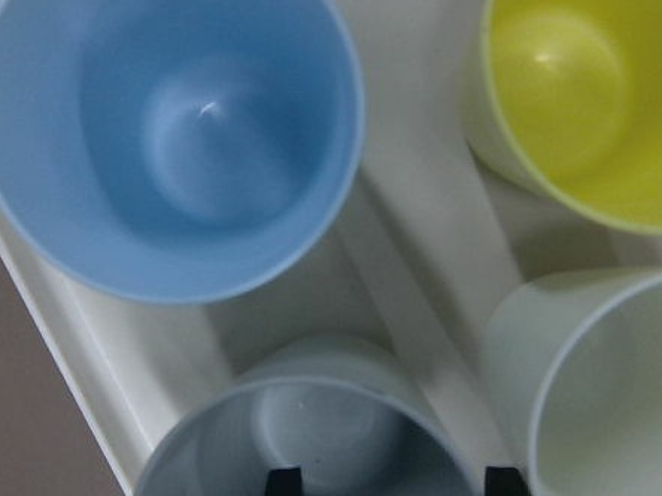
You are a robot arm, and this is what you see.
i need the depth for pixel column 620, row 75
20.6 cm
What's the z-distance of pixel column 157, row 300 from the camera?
13.8 cm
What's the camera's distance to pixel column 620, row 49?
20.2 cm
